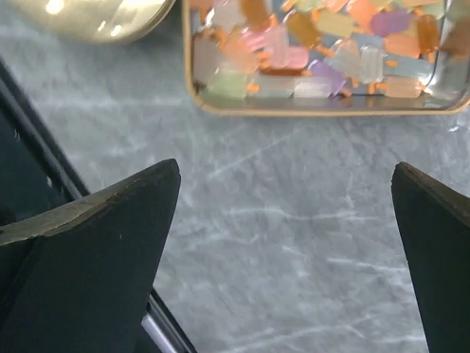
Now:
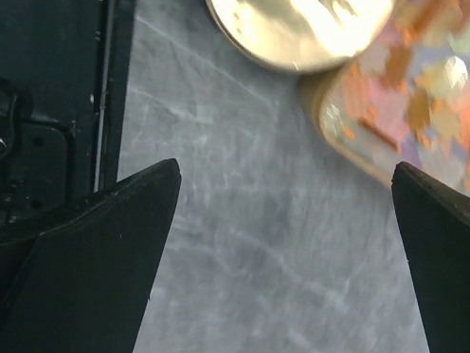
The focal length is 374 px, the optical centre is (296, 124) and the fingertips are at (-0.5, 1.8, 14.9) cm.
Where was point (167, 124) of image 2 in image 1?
[117, 165]
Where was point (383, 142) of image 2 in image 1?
[289, 77]
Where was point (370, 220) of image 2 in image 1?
[331, 140]
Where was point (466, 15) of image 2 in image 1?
out of view
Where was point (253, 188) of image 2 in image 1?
[217, 172]
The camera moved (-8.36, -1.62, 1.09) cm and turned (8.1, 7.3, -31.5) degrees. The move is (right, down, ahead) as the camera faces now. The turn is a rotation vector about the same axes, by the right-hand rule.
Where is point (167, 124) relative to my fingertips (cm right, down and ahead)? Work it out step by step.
Match in image 1: (117, 165)
Lens distortion: small
Without the rotation = (117, 165) rotated by (-8.1, -7.3, 31.5) degrees = (46, 99)
Parallax in x = 46 − 167 = -121 px
Pixels from centre = 46 − 296 = -250 px
Depth = (focal length × move right − pixels from centre × move ahead) / parallax = (374 × (-8.36) − (-250) × 1.09) / (-121) = (-3126.64 − (-272.5)) / (-121) = -2854.14 / (-121) = 23.6 cm
Right of the camera = (x − centre x) × depth / focal length = (167 − 296) × 23.6 / 374 = -8.1 cm
Down from the camera = (y − centre y) × depth / focal length = (124 − 124) × 23.6 / 374 = 0.0 cm
Offset = (right, down, depth) − fingertips = (-8.1, 0.0, 23.6) − (-0.5, 1.8, 14.9) = (-7.6, -1.8, 8.7) cm
Between the fingers? no
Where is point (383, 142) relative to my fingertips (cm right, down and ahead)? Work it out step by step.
Match in image 1: (289, 77)
Lens distortion: small
Without the rotation = (289, 77) rotated by (-8.1, -7.3, 31.5) degrees = (255, 118)
Parallax in x = 255 − 383 = -128 px
Pixels from centre = 255 − 296 = -41 px
Depth = (focal length × move right − pixels from centre × move ahead) / parallax = (374 × (-8.36) − (-41) × 1.09) / (-128) = (-3126.64 − (-44.69)) / (-128) = -3081.95 / (-128) = 24.1 cm
Right of the camera = (x − centre x) × depth / focal length = (383 − 296) × 24.1 / 374 = 5.6 cm
Down from the camera = (y − centre y) × depth / focal length = (142 − 124) × 24.1 / 374 = 1.2 cm
Offset = (right, down, depth) − fingertips = (5.6, 1.2, 24.1) − (-0.5, 1.8, 14.9) = (6.1, -0.6, 9.2) cm
Between the fingers? no
